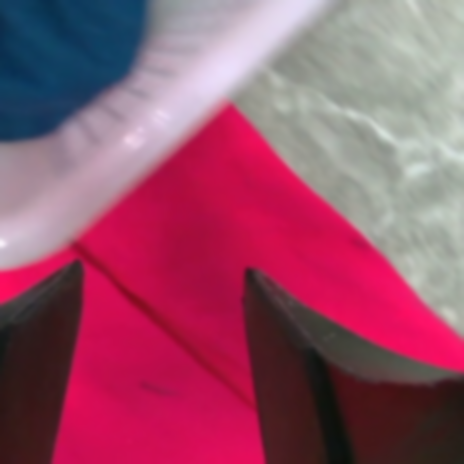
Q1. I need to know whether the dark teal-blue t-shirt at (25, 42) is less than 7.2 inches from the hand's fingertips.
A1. Yes

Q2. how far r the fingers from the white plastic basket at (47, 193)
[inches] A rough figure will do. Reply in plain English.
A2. The straight-line distance between the gripper tips and the white plastic basket at (47, 193) is 2 inches.

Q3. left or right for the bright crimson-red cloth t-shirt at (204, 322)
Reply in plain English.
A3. To reach the bright crimson-red cloth t-shirt at (204, 322), the hand has to go right.

